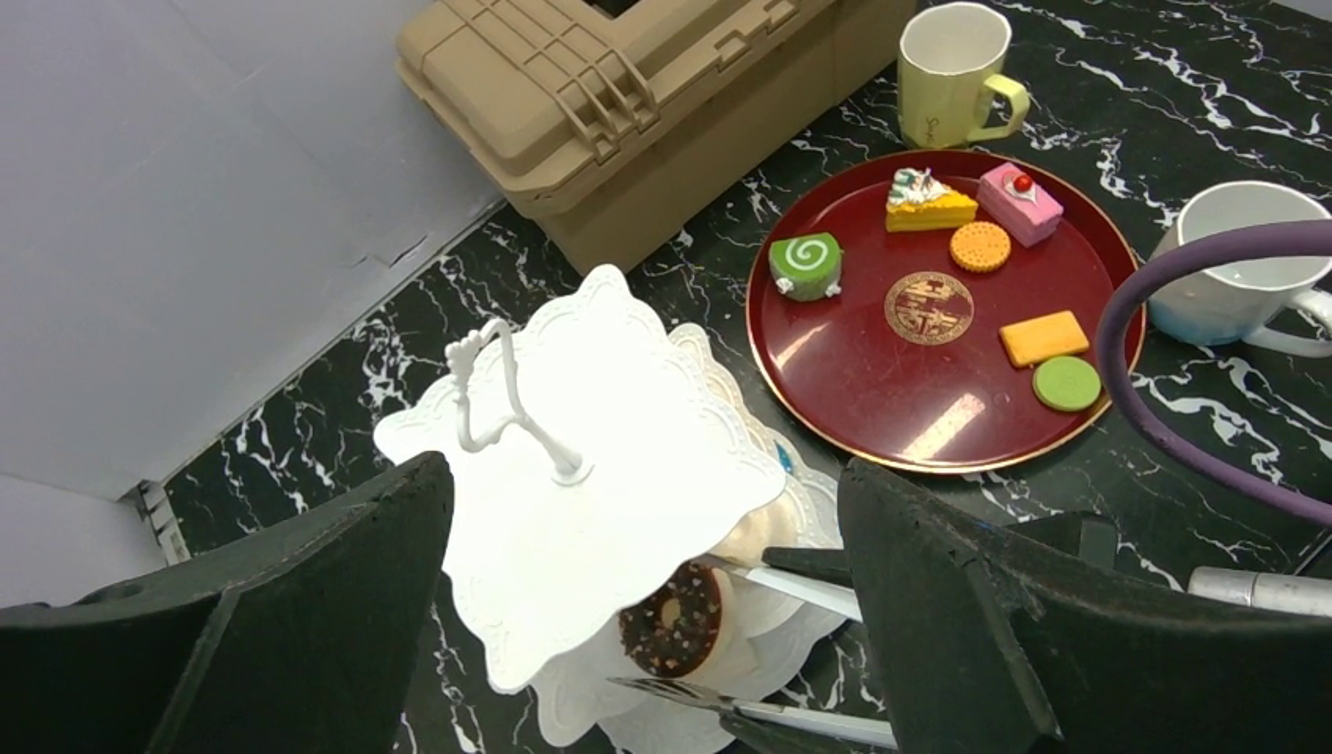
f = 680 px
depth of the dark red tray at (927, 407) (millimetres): 535
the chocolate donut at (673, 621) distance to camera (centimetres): 36.8
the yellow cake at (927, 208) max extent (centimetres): 6.9
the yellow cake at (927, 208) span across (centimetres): 4.3
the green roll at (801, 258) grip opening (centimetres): 5.7
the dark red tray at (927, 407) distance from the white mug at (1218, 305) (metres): 0.199
